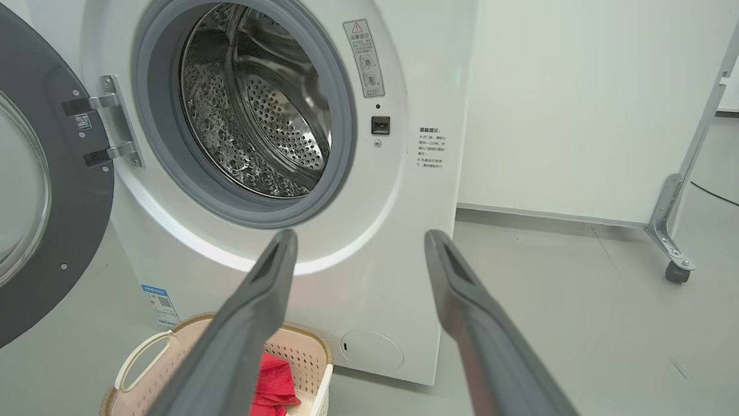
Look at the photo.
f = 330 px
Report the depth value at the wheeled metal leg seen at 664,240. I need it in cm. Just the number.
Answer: 86.9
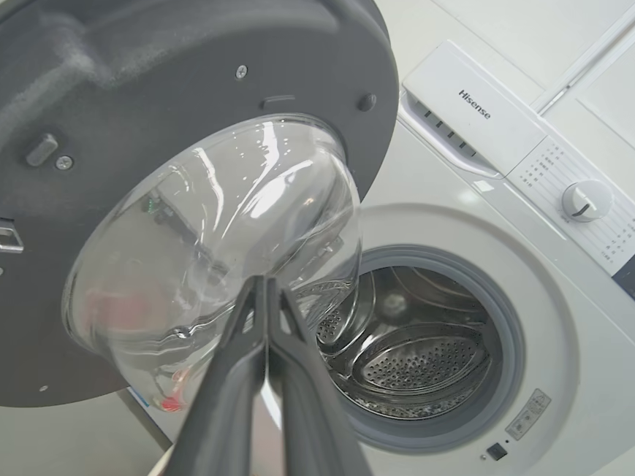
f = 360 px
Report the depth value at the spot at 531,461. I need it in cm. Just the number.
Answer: 52.6
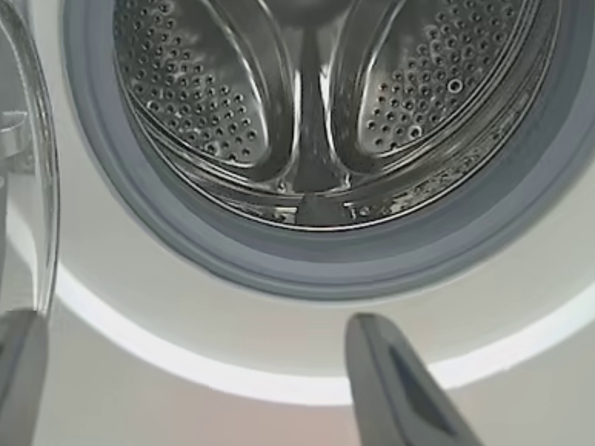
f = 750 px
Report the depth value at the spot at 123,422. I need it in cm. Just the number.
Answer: 52.3
